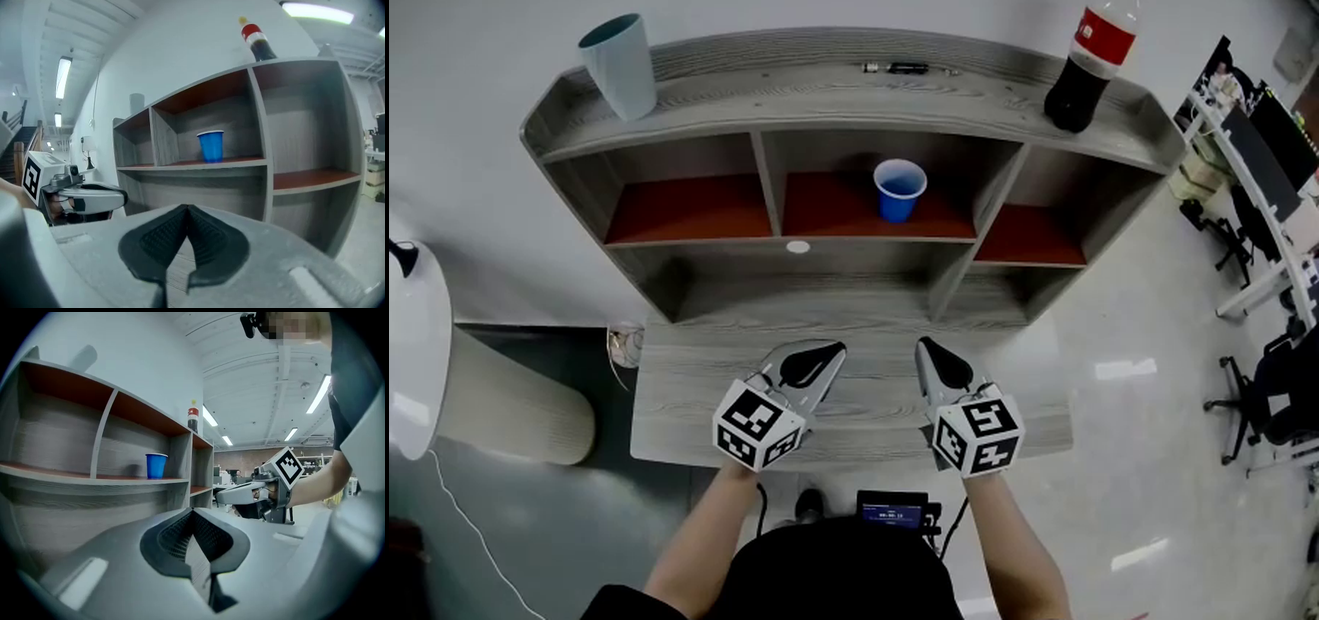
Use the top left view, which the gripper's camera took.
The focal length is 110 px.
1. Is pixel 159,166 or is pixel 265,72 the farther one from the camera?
pixel 159,166
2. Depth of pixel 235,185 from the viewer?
13.5 inches
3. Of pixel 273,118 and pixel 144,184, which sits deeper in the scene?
pixel 144,184
